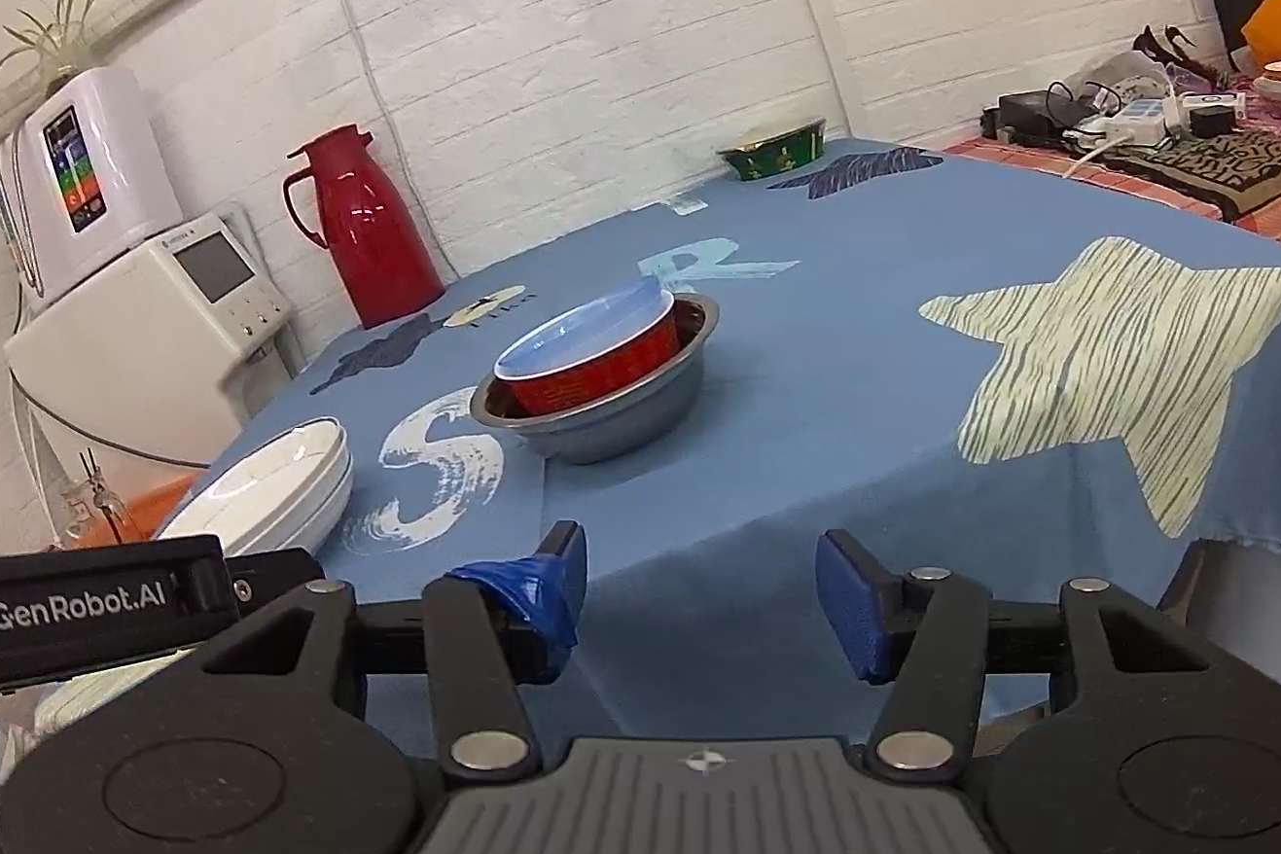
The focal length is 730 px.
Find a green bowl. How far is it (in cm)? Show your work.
Position in the image: (787, 151)
Opposite edges: (733, 168), (822, 140)
Size in pixels = sqrt((822 - 733)^2 + (168 - 140)^2) = 93 px
Actual size ≈ 12.9 cm
Distance = focal length * actual size / size in pixels = 730 * 12.9 / 93 = 101.3 cm
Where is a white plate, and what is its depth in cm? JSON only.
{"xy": [263, 480], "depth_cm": 44.4}
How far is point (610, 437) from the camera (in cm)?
35.9
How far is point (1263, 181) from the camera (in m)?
0.613
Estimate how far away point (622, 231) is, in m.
0.946
